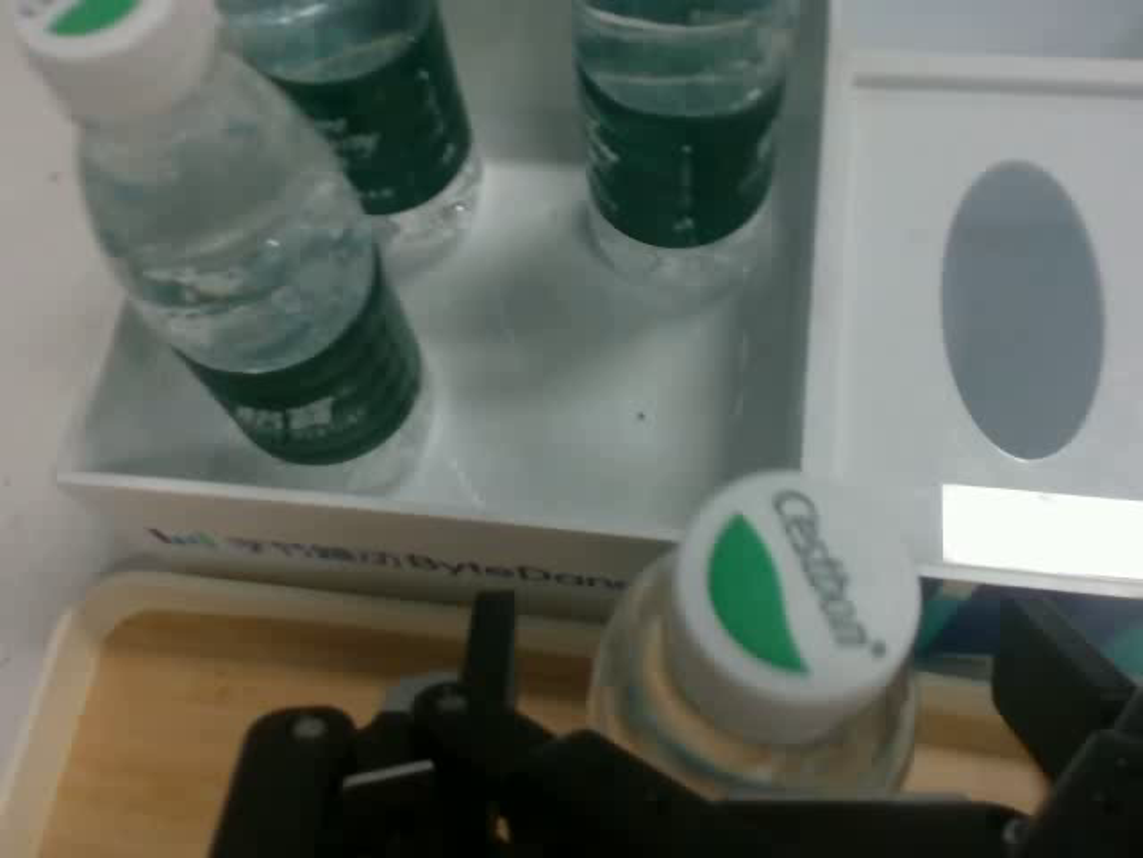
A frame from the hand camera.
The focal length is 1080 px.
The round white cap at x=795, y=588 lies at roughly 16.0 cm from the camera.
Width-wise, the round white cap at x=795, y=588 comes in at 3.5 cm.
